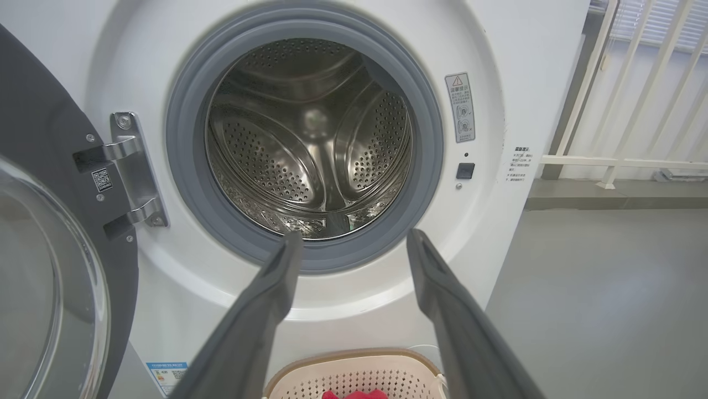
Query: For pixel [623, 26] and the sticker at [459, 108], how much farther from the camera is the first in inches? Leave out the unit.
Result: 30.9
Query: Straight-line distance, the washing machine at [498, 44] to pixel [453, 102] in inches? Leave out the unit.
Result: 2.7
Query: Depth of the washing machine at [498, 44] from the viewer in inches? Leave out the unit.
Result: 10.6
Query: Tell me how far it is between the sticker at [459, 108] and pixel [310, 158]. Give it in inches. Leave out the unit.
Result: 16.9
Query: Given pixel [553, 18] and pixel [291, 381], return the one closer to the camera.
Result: pixel [553, 18]
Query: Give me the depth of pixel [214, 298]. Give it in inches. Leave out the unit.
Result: 14.7
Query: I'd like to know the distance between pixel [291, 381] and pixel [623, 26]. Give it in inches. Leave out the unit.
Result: 69.6
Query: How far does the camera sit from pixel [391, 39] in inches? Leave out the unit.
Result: 10.6
